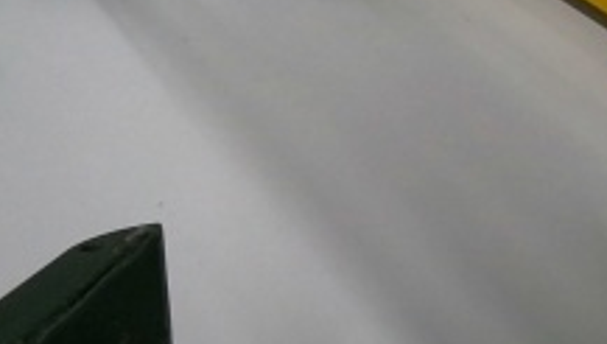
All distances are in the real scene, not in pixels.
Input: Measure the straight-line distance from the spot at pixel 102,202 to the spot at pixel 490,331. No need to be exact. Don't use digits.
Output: Twelve centimetres
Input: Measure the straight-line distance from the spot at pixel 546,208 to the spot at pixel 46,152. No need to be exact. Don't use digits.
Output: Sixteen centimetres
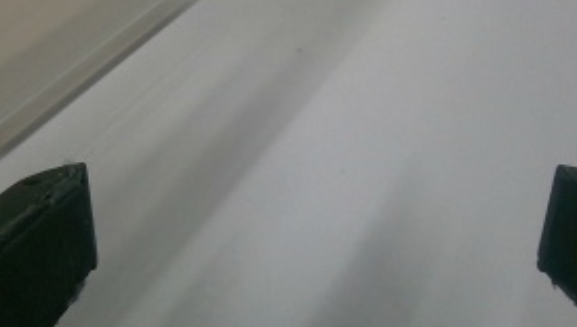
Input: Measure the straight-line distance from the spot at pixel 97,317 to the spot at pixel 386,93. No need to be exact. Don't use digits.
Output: Twelve centimetres
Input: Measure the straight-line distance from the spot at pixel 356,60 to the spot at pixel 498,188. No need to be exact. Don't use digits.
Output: Seven centimetres
